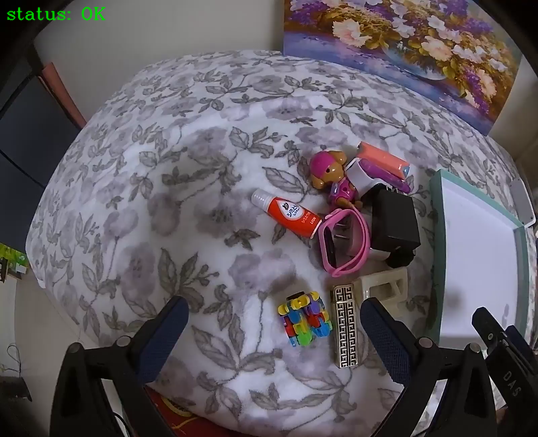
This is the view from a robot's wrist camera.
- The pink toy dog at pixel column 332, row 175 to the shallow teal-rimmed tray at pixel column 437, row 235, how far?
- 15.0cm.
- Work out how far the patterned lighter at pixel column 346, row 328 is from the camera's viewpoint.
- 16.4cm.
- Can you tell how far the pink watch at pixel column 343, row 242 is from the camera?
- 20.5cm.
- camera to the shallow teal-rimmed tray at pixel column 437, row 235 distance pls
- 18.9cm.
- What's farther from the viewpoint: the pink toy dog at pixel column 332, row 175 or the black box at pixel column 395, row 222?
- The pink toy dog.
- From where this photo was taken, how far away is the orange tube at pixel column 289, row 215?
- 19.6cm.
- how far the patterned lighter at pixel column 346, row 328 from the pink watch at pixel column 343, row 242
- 8.6cm.
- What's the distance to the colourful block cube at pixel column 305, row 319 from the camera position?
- 15.7cm.
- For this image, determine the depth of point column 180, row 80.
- 33.6cm.
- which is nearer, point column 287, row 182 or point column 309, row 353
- Point column 309, row 353.
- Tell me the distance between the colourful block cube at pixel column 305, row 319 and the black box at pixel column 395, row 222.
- 11.1cm.
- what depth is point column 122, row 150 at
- 27.0cm.
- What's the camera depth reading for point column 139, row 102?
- 32.3cm.
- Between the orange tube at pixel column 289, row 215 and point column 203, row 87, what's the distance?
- 33.6cm.
